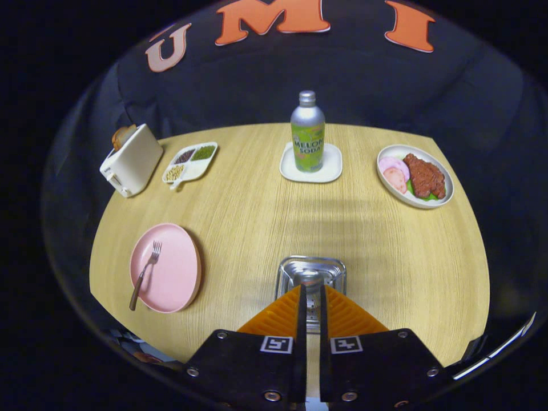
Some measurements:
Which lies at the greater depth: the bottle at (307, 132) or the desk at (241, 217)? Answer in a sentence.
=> Between the bottle at (307, 132) and the desk at (241, 217), the greater distance from the camera belongs to the desk.
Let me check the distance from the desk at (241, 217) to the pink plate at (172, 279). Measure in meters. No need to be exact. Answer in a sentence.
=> As the crow flies, the desk at (241, 217) to the pink plate at (172, 279) is 0.21 m.
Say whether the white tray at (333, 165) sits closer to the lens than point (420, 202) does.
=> nope
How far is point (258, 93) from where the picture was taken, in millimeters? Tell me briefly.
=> Point (258, 93) sits 526 mm from the camera.
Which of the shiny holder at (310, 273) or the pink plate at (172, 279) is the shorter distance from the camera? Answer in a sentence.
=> For the shiny holder at (310, 273) versus the pink plate at (172, 279), closer to the camera is the shiny holder.
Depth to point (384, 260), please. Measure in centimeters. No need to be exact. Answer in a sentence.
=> Seen from the camera, point (384, 260) lies at a depth of 25 cm.
